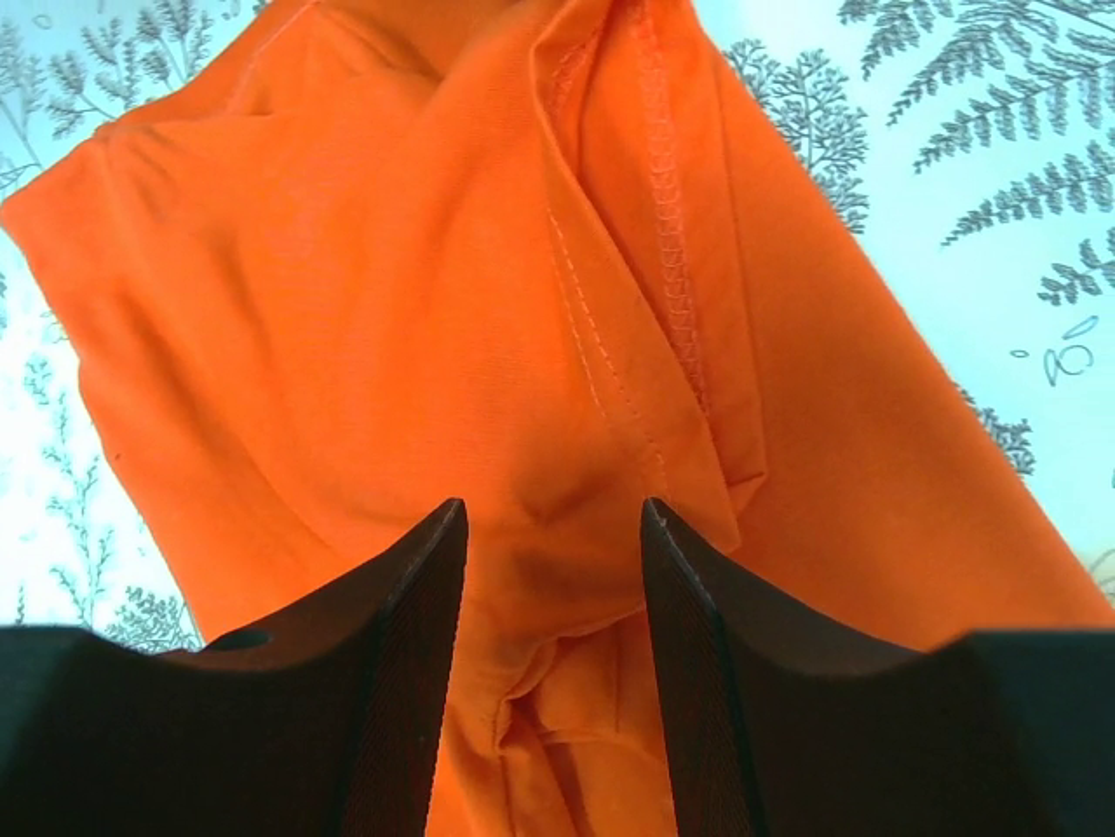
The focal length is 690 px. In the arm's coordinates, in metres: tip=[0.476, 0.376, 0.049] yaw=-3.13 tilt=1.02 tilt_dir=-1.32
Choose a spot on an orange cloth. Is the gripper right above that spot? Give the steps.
Orange cloth: at (349, 262)
Where the gripper would land: (573, 513)
Gap right in the image ≈ -0.065 m
Gap up in the image ≈ 0.069 m
Image right, in the arm's axes = (cos(yaw), sin(yaw)) = (cos(-3.13), sin(-3.13)) = (-1.000, -0.012)
Image up, in the arm's axes = (-sin(yaw), cos(yaw)) = (0.012, -1.000)
Move = gap right × image right + gap up × image up = -0.065 × (-1.000, -0.012) + 0.069 × (0.012, -1.000) = (0.066, -0.068) m
New position = tip + move = (0.476, 0.376) + (0.066, -0.068) = (0.542, 0.308) m
Distance to move = √(0.066² + (-0.068)²) = 0.095 m
Lined up (within 0.02 m)? 0.095 ≥ 0.02, so no
